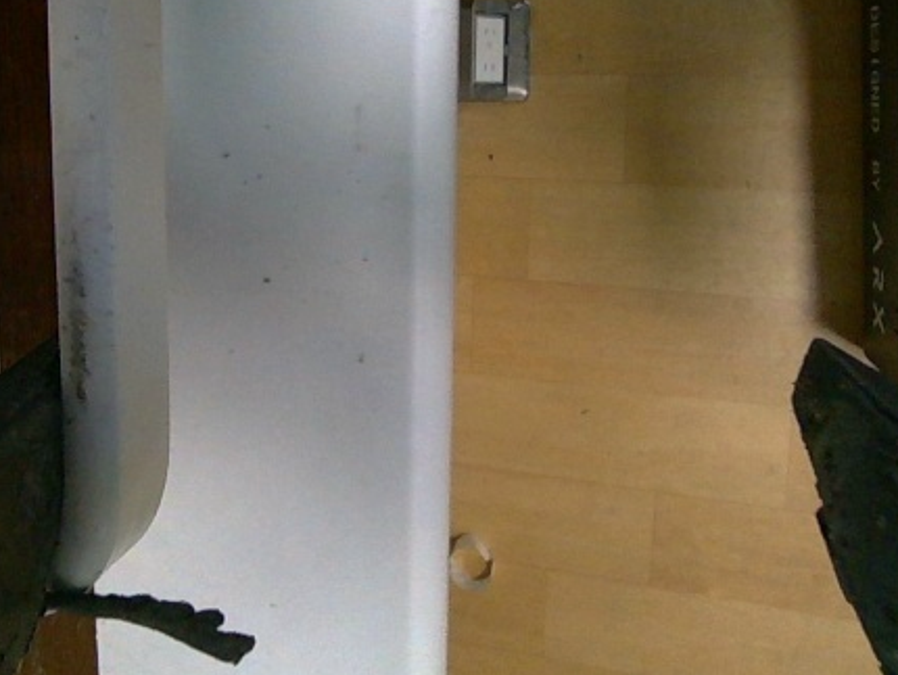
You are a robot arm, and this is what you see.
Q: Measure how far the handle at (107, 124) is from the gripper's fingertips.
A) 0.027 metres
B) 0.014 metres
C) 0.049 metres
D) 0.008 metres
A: C
